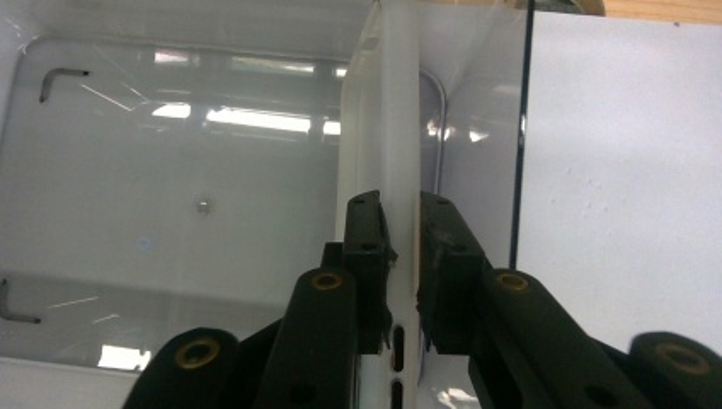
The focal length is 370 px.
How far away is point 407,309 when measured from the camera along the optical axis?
0.283ft

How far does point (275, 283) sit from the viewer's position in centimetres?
17.8

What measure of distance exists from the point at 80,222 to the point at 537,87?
23.7cm

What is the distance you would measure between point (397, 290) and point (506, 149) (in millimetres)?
122

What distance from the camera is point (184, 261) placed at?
17.9 cm

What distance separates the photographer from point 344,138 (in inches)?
7.18

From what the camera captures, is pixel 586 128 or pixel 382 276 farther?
pixel 586 128

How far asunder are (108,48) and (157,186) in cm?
7.8

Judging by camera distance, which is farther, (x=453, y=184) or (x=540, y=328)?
(x=453, y=184)

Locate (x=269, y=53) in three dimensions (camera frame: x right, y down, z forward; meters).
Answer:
(-0.046, -0.077, 0.187)

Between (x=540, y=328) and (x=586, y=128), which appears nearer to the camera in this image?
(x=540, y=328)

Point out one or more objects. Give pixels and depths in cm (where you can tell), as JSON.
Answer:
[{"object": "small hex key", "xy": [48, 79], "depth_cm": 18.8}, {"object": "phone", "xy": [387, 128]}, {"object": "tiny screw", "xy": [201, 205], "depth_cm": 18.1}]

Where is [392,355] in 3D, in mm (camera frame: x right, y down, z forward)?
(8, 34, 84)

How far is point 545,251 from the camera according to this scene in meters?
0.177

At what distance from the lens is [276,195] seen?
7.14 inches

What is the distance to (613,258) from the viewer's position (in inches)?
6.93

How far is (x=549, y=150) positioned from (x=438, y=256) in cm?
13.5

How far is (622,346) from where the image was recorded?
172mm
